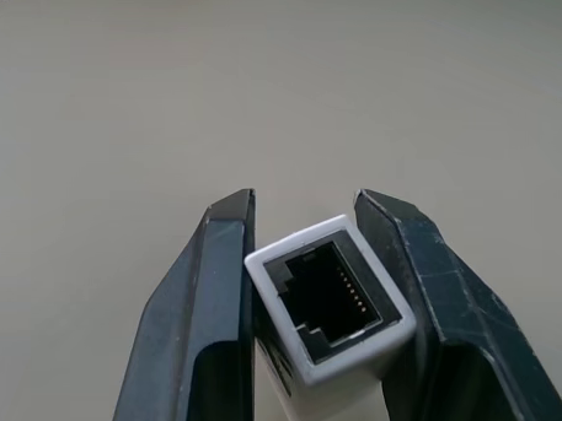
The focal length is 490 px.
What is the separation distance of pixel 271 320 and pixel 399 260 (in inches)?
0.88

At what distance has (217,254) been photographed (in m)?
0.075

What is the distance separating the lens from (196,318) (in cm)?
6.5

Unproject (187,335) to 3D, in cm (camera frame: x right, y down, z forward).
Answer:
(-1.2, 1.6, 6.3)

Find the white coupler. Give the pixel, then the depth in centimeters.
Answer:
(328, 313), 7.5 centimeters

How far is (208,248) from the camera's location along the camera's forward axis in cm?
7.6

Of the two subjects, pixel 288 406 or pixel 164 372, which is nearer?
pixel 164 372

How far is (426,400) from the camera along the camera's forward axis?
67 mm

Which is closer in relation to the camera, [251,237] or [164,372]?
[164,372]

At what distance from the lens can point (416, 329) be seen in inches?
2.66

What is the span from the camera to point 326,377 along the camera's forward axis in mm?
67

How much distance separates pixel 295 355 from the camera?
68mm

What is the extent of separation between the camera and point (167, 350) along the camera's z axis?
6.2cm

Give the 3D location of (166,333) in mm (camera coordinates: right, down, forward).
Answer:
(-15, 16, 64)

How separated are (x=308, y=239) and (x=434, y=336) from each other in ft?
0.078

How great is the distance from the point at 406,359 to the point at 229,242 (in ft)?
0.102
